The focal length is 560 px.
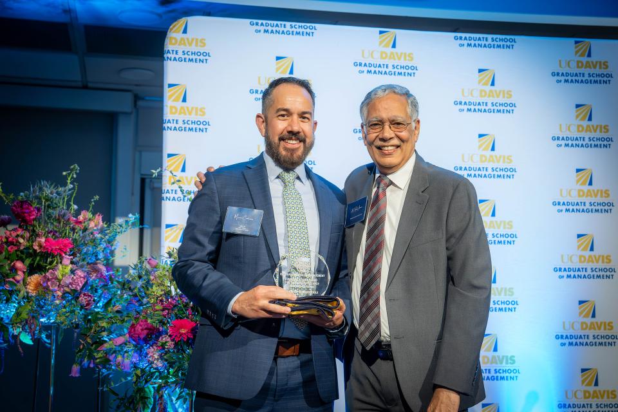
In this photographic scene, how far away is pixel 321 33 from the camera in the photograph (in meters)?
4.06

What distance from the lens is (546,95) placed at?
14.1 ft

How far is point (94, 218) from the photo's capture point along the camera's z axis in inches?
127

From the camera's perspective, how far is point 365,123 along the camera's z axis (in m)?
2.45

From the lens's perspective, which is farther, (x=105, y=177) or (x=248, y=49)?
(x=105, y=177)

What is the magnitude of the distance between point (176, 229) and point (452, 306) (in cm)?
210

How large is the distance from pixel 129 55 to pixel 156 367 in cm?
417

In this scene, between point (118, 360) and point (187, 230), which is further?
point (118, 360)

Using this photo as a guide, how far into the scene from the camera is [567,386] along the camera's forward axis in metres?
4.11

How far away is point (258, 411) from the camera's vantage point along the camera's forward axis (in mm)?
1984

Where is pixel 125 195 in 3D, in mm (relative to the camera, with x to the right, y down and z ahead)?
(-2379, -138, 7199)

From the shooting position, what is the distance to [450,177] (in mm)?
2309

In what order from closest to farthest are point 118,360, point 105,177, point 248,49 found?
point 118,360
point 248,49
point 105,177

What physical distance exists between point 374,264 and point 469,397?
0.63 m

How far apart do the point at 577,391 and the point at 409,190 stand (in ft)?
9.17

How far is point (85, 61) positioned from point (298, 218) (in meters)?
5.03

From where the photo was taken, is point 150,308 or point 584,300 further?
point 584,300

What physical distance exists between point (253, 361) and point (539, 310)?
2904 mm

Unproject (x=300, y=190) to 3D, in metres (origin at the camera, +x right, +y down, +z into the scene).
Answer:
(-0.03, -0.06, 2.28)

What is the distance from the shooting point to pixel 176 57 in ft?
12.6

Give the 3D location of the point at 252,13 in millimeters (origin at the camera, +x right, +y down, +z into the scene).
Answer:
(-470, -1604, 4641)

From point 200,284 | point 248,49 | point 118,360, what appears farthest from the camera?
point 248,49

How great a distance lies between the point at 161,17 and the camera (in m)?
5.00
